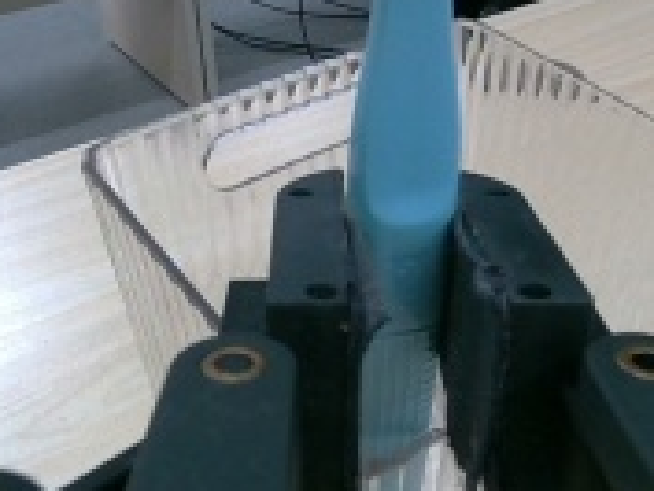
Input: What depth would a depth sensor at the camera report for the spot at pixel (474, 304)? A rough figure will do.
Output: 8 centimetres
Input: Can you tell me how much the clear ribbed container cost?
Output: I can't tell what the container cost from a photo.
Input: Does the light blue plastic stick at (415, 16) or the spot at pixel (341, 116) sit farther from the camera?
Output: The spot at pixel (341, 116)
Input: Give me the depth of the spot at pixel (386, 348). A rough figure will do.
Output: 9 centimetres
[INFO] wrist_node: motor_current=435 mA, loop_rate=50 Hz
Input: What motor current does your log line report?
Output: The log line reports a motor current of 435 mA.
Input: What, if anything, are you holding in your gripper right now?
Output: I'm holding a light blue, handle-like object between my two dark jaws.
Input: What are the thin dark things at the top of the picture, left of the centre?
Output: Black cables
